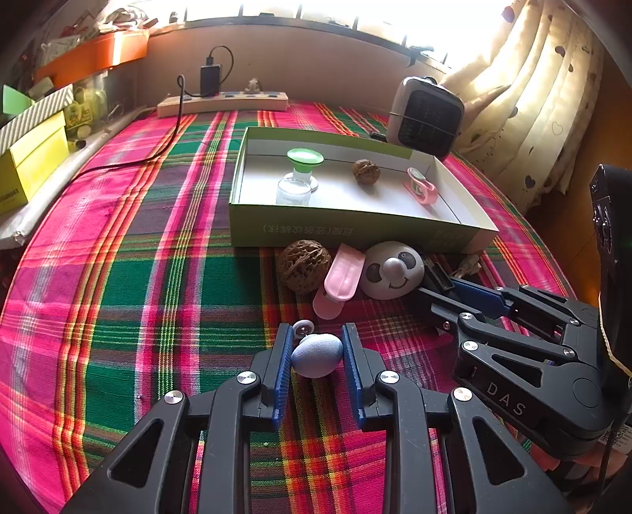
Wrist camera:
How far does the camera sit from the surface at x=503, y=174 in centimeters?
59.7 cm or so.

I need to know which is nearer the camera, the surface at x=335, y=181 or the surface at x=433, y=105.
The closer one is the surface at x=335, y=181.

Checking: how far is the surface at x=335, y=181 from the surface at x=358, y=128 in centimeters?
23.5 cm or so.

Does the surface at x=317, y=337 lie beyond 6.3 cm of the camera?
Yep.

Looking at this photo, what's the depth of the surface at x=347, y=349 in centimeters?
Close to 9.9 cm.

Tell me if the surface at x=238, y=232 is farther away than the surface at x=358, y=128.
Nope.

